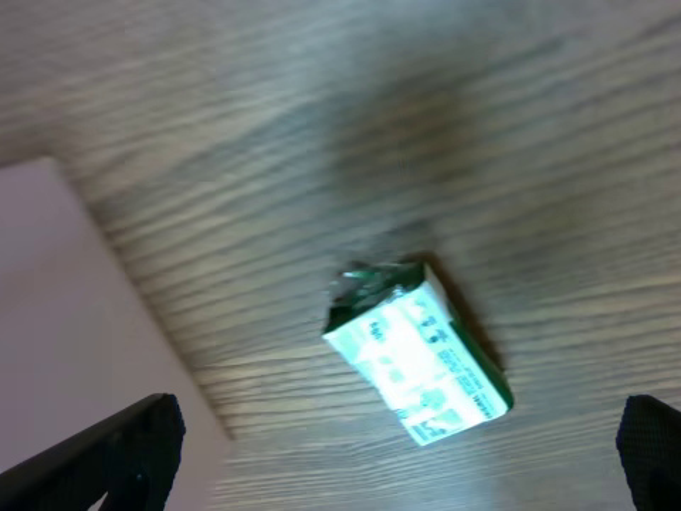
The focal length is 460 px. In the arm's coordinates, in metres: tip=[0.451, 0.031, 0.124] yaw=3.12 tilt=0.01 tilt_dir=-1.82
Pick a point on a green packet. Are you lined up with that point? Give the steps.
Green packet: pixel (395, 332)
Spot straight below the gripper: (394, 210)
Gap right in the image ≈ 0.000 m
Gap up in the image ≈ -0.048 m
Image right, in the arm's axes = (cos(yaw), sin(yaw)) = (cos(3.12), sin(3.12)) = (-1.000, 0.022)
Image up, in the arm's axes = (-sin(yaw), cos(yaw)) = (-0.022, -1.000)
Move = gap right × image right + gap up × image up = 0.000 × (-1.000, 0.022) + (-0.048) × (-0.022, -1.000) = (0.001, 0.048) m
Goal = tip + move = (0.451, 0.031) + (0.001, 0.048) = (0.452, 0.079) m
Length of the move = √(0.001² + 0.048²) = 0.048 m
Lined up (within 0.02 m)? 0.048 ≥ 0.02, so no
